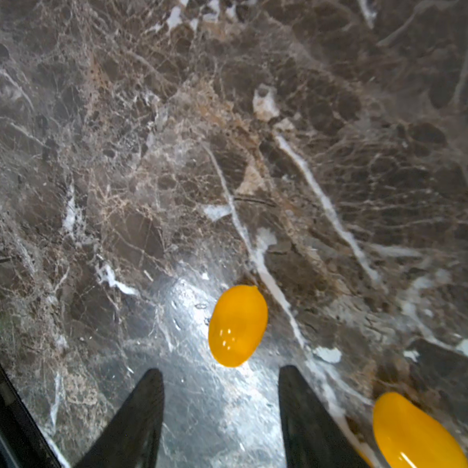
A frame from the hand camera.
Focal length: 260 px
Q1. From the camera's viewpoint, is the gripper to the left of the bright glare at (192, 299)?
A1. Nope

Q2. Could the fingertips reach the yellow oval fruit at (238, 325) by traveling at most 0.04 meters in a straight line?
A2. Yep

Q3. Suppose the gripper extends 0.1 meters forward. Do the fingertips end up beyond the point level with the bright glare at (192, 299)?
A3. Yep

